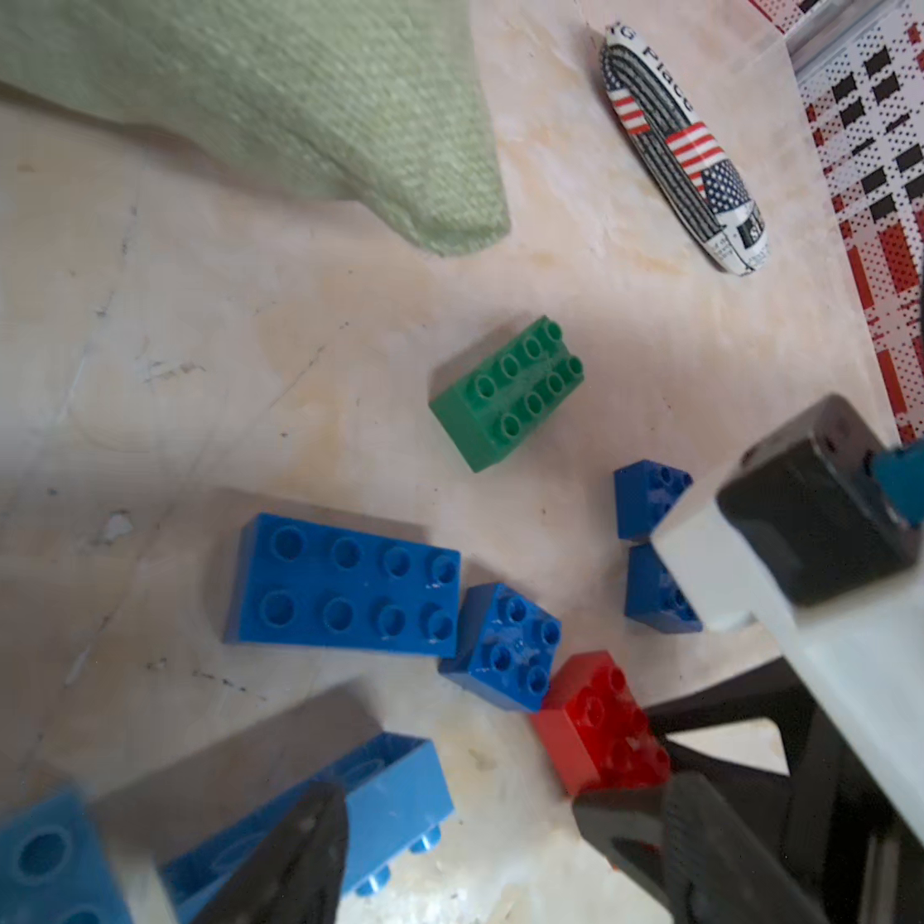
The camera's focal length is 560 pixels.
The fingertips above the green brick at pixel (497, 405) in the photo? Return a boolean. false
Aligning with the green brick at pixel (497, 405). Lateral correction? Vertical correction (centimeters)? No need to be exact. left 0, up 2
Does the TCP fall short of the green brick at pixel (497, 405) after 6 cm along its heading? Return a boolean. true
